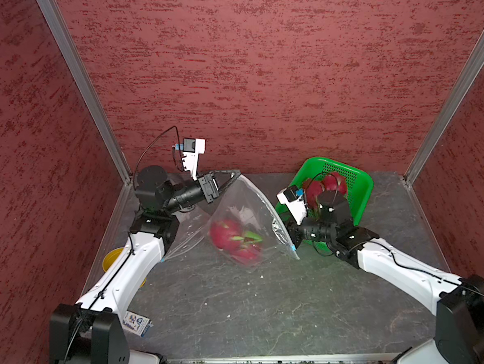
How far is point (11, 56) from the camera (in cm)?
68.1
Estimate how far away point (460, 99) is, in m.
0.970
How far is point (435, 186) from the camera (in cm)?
110.6
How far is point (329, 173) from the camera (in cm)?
114.6
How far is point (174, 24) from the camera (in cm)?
82.0
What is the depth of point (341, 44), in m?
0.856
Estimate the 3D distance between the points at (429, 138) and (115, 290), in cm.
113.0
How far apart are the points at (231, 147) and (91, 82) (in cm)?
50.6
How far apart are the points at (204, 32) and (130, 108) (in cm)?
38.3
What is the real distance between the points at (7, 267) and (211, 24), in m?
0.787
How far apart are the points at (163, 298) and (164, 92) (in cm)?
65.8
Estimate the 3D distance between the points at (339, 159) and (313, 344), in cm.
69.9
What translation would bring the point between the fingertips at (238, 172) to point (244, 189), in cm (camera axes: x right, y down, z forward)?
1.2, 3.8, 2.3
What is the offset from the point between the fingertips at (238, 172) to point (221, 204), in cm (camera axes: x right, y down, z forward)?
-4.9, 7.4, 7.3
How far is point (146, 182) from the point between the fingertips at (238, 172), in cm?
21.4
